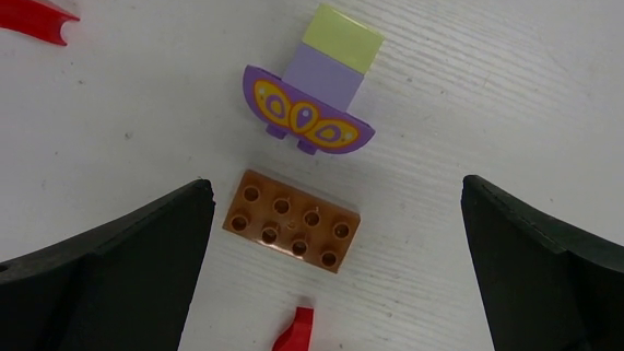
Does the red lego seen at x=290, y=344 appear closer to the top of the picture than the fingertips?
no

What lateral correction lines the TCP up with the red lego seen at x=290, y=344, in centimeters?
left: 2.6

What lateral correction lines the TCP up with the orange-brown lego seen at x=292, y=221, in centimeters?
left: 2.4

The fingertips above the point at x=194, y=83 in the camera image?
no

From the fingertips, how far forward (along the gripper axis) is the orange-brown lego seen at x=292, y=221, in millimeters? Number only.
23

